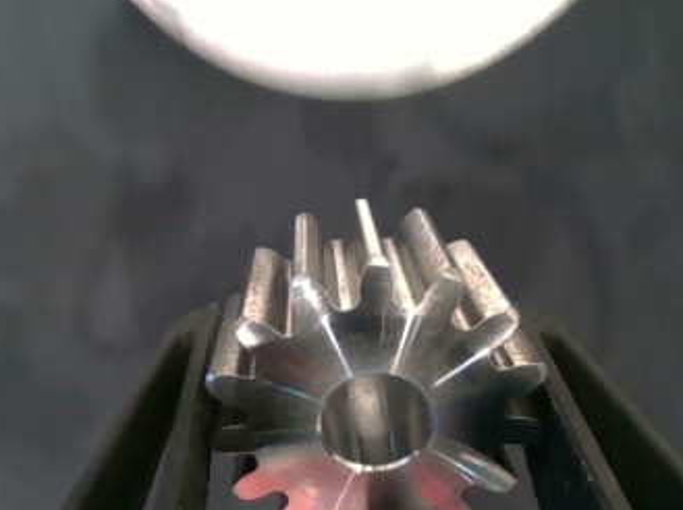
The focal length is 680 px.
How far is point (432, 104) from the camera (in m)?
0.17
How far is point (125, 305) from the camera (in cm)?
20.5
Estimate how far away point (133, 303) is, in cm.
20.4
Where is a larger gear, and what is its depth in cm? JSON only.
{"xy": [374, 363], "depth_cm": 9.5}
